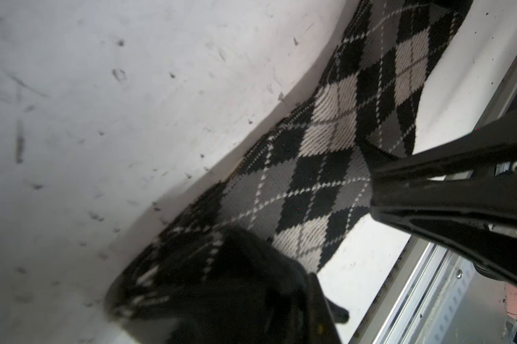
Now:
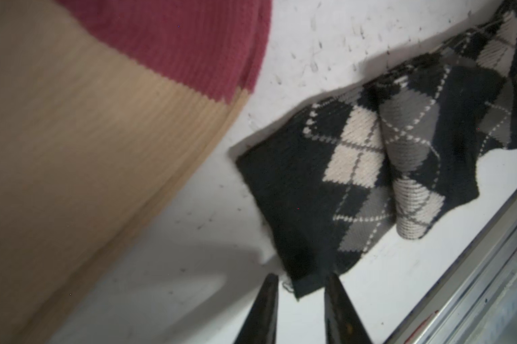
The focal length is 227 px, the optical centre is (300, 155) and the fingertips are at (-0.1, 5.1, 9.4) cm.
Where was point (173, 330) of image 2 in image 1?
out of view
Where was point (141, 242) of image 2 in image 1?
out of view
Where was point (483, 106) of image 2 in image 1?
[331, 189]
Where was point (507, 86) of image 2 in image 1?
[356, 156]
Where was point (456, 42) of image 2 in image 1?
[256, 155]
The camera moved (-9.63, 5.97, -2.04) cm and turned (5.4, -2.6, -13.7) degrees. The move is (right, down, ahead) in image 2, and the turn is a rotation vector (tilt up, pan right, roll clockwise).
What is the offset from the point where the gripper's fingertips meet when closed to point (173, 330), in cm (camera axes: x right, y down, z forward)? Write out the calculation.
In image 1: out of view, so can't triangulate
Estimated depth ≈ 8.8 cm
Right of the camera ≈ -4.9 cm
Down from the camera ≈ 6.3 cm
Offset = (right, down, depth) - fingertips = (-4.9, 6.3, 8.8) - (-0.1, 5.1, 9.4) = (-4.8, 1.2, -0.6) cm
Is that point where the fingertips would close? maybe
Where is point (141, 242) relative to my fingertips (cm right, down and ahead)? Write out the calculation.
In image 1: out of view, so can't triangulate
Estimated depth ≈ 7.6 cm
Right of the camera ≈ -5.4 cm
Down from the camera ≈ 2.7 cm
Offset = (right, down, depth) - fingertips = (-5.4, 2.7, 7.6) - (-0.1, 5.1, 9.4) = (-5.3, -2.4, -1.8) cm
Is that point where the fingertips would close? no
